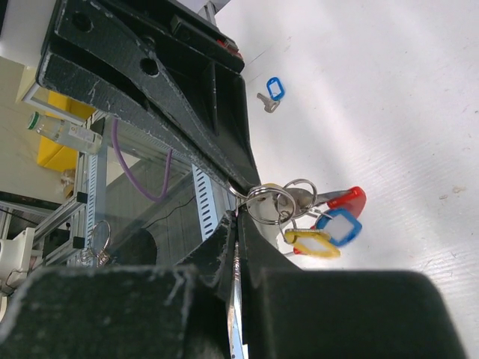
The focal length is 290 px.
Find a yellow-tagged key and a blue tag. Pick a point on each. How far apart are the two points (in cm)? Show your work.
Yellow-tagged key: at (311, 242), depth ~ 16.7 cm
Blue tag: at (343, 228), depth ~ 16.6 cm
Offset in the image plane ~ 1.9 cm
Depth offset = 16.7 - 16.6 = 0.1 cm
Total distance = sqrt(offset in the image plane**2 + depth offset**2) = sqrt(1.9**2 + 0.1**2) = 1.9 cm
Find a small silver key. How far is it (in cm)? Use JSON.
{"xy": [272, 105], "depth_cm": 45.2}
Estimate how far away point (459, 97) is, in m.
0.30
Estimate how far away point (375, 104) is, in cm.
35.1
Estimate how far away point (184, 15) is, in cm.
16.2
